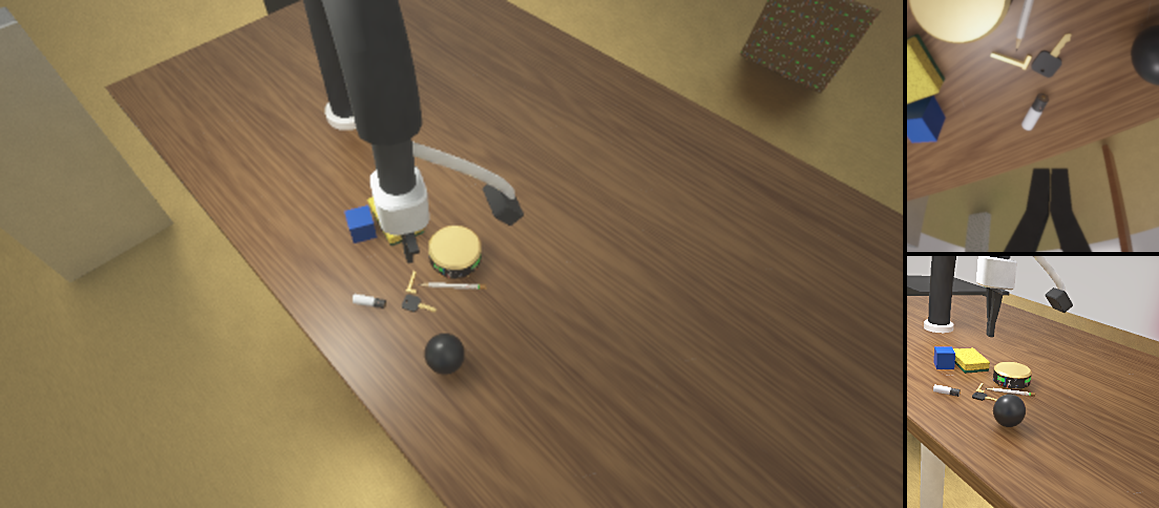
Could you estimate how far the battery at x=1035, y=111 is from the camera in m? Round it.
0.25 metres.
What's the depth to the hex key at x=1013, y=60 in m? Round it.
0.21 metres.
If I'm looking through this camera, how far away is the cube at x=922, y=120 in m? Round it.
0.23 metres.
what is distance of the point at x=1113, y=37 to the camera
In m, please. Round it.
0.19 metres.
